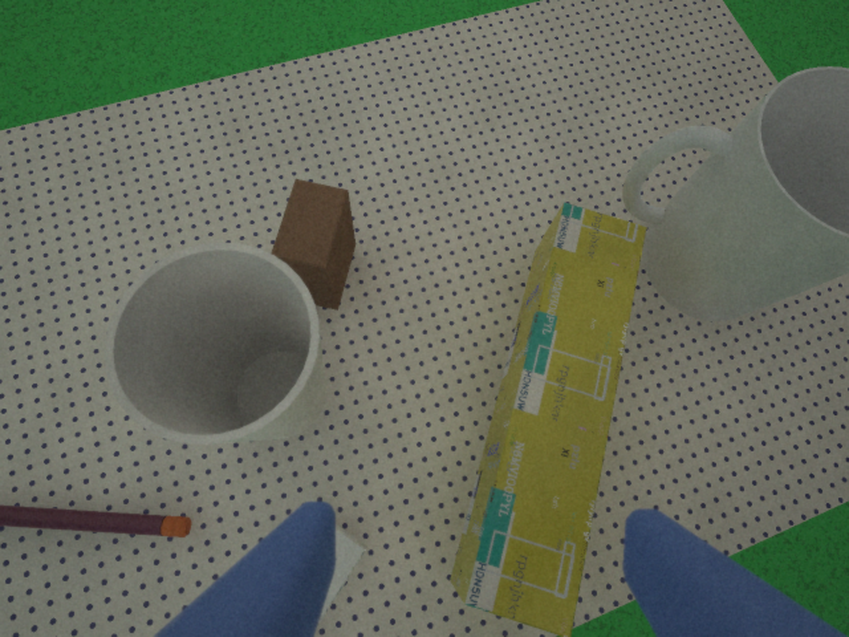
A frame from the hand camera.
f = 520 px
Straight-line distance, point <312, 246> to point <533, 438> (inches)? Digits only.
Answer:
5
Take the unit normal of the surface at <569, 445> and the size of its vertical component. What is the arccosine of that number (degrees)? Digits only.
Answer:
0
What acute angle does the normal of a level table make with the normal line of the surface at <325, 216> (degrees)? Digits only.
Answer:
0
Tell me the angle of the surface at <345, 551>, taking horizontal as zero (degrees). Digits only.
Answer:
0
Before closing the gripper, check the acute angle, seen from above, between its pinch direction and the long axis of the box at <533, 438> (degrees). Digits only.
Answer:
74
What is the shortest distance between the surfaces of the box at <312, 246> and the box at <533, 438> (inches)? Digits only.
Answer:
4
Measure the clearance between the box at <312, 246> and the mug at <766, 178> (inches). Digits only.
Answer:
6
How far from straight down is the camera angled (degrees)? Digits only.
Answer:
18
